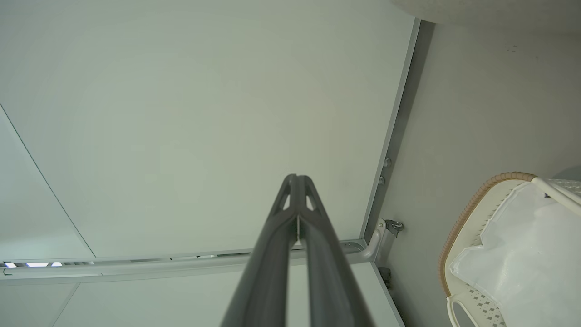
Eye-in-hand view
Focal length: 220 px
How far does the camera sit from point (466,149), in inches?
That's 22.4 in.
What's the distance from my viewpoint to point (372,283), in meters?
Roughly 0.890 m.
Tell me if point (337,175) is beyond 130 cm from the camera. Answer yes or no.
No
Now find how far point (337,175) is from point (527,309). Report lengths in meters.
That's roughly 0.619 m.
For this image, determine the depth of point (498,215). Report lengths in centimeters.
Maybe 38.7 cm.
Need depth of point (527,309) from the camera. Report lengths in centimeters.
That's 36.7 cm.
